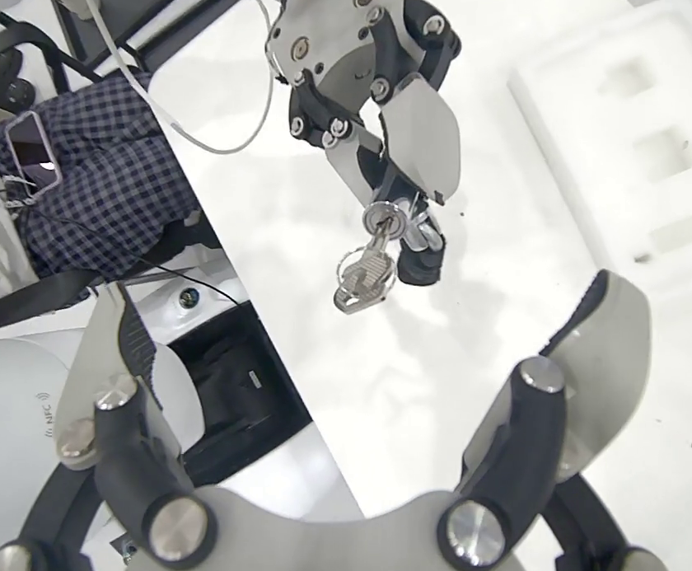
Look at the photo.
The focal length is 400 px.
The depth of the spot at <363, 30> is 0.169 meters.
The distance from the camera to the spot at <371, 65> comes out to 0.182 meters.
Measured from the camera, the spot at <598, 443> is 0.072 meters away.
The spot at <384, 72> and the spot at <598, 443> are 0.151 meters apart.
